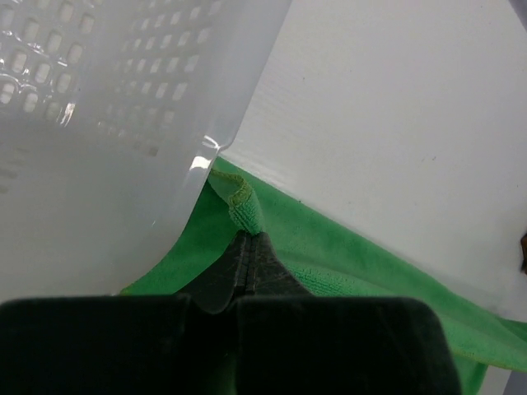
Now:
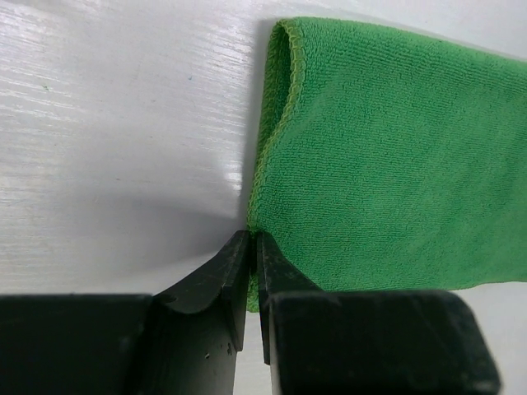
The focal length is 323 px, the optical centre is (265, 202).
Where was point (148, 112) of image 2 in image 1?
hidden
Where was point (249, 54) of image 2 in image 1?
hidden
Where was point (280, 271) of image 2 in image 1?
on the gripper
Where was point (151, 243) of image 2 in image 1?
out of view
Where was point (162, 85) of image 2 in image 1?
hidden
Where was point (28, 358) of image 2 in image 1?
on the gripper
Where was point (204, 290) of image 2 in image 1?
on the gripper
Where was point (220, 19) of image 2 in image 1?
hidden
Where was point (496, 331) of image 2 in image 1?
out of view
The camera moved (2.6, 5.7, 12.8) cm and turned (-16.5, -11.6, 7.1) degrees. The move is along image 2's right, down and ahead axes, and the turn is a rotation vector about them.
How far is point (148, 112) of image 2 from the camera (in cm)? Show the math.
In image 1: hidden, so can't triangulate
Depth by eye ≈ 11.3 cm
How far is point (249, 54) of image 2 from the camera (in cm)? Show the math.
In image 1: hidden, so can't triangulate
Depth by eye ≈ 11.8 cm
